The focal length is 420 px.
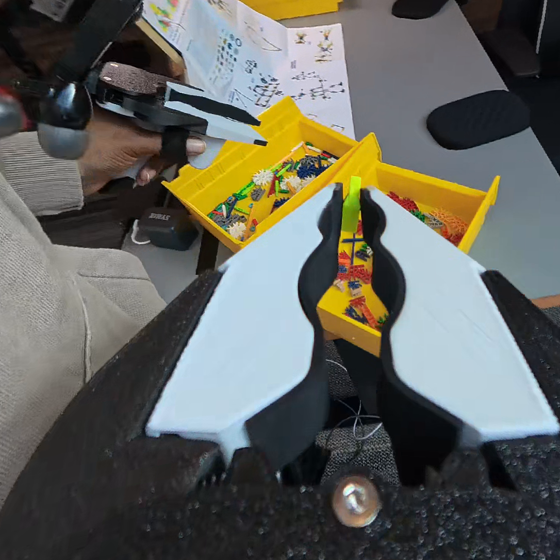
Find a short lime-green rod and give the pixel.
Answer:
[352, 204]

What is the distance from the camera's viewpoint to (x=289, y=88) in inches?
37.28

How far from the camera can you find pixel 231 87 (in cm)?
88.7

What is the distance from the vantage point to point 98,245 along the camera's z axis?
182.9cm

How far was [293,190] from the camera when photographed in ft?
2.40

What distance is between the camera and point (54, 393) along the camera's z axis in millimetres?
315

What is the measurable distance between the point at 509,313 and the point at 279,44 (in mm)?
1142

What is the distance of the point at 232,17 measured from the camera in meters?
0.95

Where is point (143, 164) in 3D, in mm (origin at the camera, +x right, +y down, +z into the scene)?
(-136, -125, 455)

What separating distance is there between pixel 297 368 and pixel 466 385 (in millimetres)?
29

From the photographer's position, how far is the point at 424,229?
10.5 centimetres

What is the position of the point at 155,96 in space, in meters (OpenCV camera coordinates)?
(-0.112, -0.176, 0.402)

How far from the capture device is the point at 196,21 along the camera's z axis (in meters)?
0.80

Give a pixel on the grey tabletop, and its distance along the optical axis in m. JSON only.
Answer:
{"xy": [401, 71], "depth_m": 0.868}
